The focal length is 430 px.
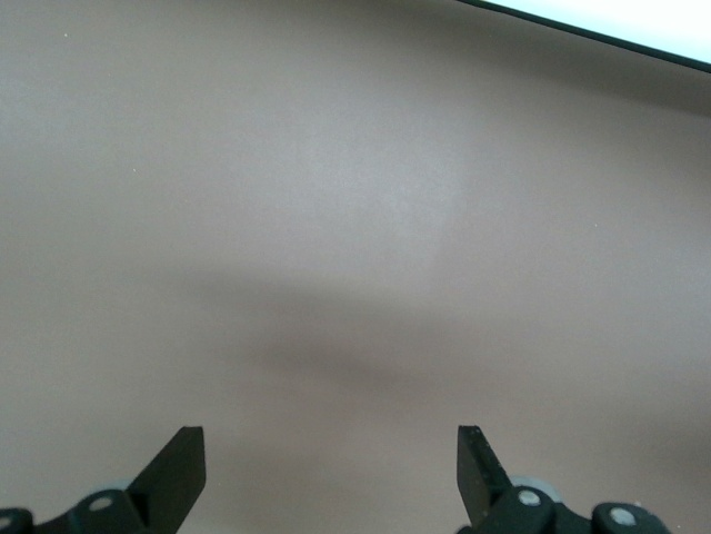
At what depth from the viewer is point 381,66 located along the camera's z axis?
51.3 centimetres

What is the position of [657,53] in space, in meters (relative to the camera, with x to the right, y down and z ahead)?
(0.377, -0.275, 0.540)

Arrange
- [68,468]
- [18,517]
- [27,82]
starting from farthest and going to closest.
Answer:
[68,468], [27,82], [18,517]

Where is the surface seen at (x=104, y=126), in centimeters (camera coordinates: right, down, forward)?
(-30.5, -17.5, 51.2)

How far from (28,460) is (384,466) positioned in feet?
1.496

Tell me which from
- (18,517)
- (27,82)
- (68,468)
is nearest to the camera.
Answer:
(18,517)

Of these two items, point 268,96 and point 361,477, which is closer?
point 268,96

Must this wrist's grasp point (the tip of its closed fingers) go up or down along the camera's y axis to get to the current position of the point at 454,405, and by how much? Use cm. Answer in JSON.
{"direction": "down", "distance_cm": 10.9}

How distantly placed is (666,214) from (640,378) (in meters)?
0.213

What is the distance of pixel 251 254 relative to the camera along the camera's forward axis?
1.735 ft

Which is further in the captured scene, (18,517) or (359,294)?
(359,294)

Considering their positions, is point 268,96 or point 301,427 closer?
point 268,96

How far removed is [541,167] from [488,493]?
492mm

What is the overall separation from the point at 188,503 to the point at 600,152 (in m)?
0.571

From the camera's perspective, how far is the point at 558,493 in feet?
1.838

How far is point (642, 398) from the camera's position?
1.823 feet

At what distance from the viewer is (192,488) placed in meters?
0.141

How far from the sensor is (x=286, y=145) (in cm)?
51.8

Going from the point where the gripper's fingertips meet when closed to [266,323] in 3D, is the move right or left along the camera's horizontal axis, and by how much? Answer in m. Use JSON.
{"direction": "left", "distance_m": 0.106}

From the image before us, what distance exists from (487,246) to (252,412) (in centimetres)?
36.2

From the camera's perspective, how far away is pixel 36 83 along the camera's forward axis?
0.507 m

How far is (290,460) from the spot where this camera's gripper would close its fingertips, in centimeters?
43.6

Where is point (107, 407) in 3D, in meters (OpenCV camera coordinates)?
(-0.320, 0.172, 0.542)

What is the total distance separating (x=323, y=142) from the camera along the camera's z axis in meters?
0.519

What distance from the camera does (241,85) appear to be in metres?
0.511

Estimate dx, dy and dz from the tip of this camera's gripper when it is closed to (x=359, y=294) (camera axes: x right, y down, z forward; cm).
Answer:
(1.1, -3.4, 37.2)

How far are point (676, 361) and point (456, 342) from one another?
0.289 metres
